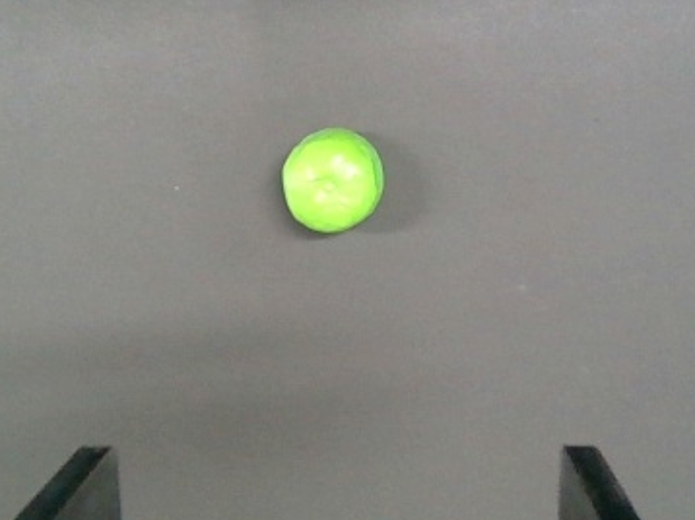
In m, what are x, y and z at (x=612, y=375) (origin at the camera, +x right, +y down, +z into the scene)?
(0.220, 0.095, 0.621)

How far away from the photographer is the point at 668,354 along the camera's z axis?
0.615 metres

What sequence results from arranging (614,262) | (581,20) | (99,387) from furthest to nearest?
(99,387) > (614,262) > (581,20)

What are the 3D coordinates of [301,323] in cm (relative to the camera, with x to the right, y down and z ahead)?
(-3.7, 5.1, 62.7)

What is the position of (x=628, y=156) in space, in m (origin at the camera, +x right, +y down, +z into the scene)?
(0.223, -0.083, 0.584)

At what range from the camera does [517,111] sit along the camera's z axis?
0.582 m

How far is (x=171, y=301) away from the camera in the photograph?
0.629 m

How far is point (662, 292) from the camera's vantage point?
605 mm

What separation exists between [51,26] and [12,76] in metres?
0.052

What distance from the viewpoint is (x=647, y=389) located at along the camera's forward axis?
2.041ft

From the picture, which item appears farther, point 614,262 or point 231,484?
point 231,484

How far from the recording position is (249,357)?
63.6 centimetres

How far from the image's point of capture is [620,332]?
61.4cm

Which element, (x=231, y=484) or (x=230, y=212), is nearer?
(x=230, y=212)

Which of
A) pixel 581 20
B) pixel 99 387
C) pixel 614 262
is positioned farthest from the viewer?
pixel 99 387

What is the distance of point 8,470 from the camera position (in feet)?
2.193

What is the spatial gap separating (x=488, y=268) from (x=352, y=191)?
0.483 ft

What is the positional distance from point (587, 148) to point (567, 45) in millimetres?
82

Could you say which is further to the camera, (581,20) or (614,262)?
(614,262)

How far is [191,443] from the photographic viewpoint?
654 mm

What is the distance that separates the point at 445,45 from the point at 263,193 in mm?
186

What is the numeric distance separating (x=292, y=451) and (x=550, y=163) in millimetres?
322

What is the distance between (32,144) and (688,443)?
595 millimetres
